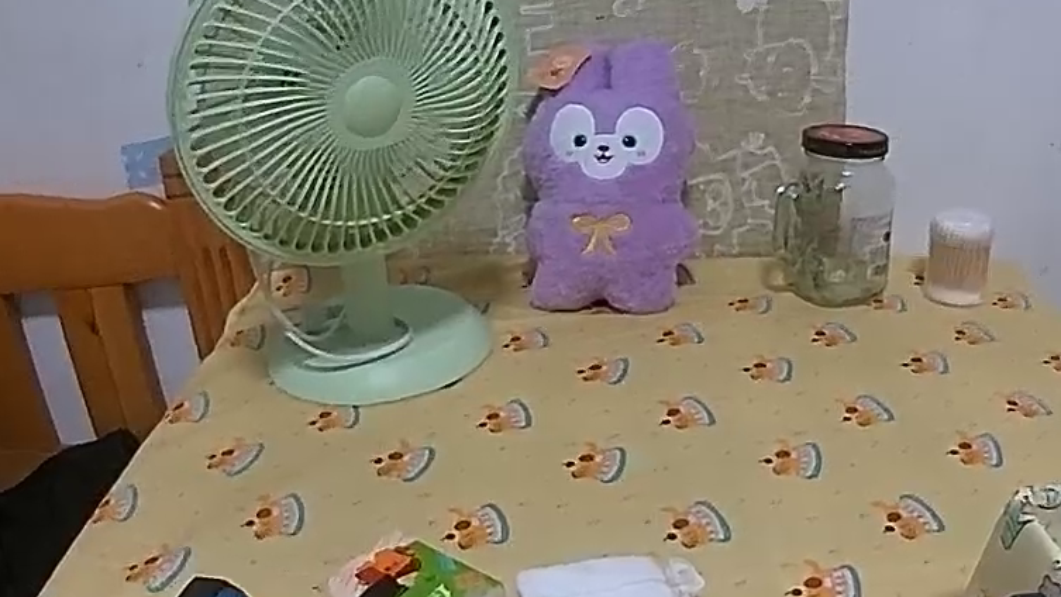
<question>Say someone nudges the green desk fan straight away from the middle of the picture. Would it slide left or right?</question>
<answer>Left</answer>
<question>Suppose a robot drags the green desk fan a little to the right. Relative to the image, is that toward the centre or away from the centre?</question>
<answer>Toward the centre</answer>
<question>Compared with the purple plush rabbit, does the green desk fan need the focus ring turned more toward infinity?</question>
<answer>No</answer>
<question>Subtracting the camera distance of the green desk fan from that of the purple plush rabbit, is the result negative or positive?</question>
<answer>Positive</answer>
